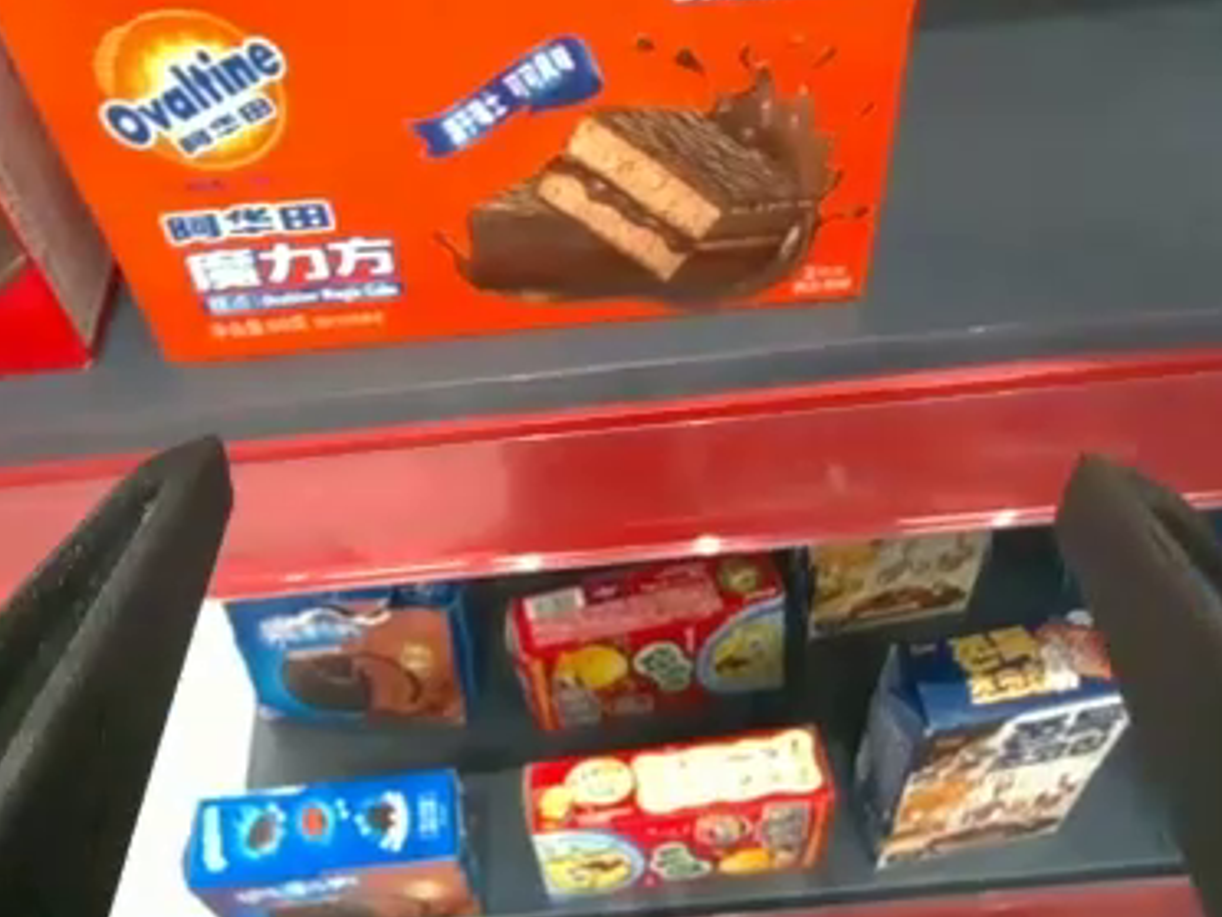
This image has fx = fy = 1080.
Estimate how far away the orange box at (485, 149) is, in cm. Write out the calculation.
Physical span ≈ 17.2 cm
Edge pixels: (64, 149), (888, 149)
Apparent span = 888 - 64 = 824 px
Depth = focal length * physical span / apparent span = 1080 * 17.2 / 824 = 22.5 cm
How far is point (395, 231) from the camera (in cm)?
24.0
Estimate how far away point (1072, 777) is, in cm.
54.1
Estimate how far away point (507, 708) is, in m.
0.67
